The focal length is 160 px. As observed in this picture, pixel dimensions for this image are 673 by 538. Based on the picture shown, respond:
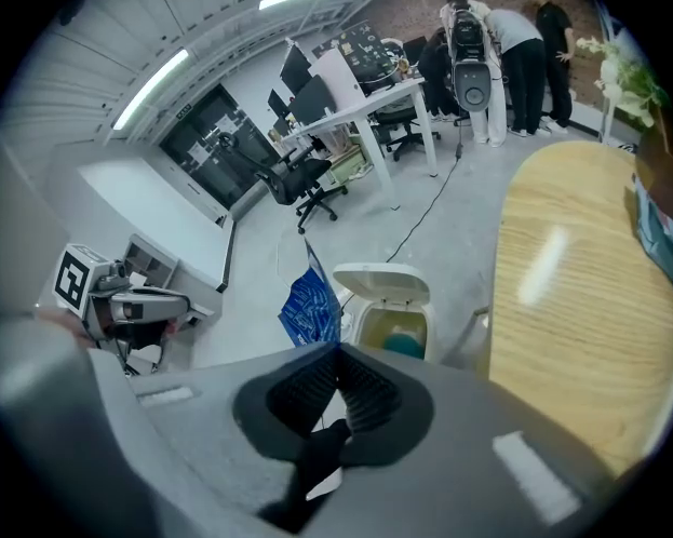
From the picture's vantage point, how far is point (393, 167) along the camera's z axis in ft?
4.840

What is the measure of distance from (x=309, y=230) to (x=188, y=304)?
5.110ft

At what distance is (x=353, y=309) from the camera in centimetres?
92.1

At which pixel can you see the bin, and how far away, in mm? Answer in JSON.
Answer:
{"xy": [388, 309], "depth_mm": 444}

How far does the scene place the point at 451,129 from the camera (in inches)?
54.56

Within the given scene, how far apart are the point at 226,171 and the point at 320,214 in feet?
10.768

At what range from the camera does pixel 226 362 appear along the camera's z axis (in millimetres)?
1229

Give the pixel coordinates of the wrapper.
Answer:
(309, 305)

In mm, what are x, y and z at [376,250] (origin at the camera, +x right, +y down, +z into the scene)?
(267, -126, 1062)

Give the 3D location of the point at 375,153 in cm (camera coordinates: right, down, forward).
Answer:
(23.4, -69.0, 83.7)

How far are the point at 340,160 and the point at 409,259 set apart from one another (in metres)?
1.404

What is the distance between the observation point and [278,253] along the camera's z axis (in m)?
1.672

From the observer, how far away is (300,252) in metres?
1.474

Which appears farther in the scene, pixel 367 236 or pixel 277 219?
pixel 277 219

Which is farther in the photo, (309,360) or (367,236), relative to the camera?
(367,236)

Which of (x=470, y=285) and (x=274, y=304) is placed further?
(x=274, y=304)

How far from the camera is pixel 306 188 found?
1.271 meters

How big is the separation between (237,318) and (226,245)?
5.473 ft

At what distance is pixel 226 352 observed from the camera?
1296 mm
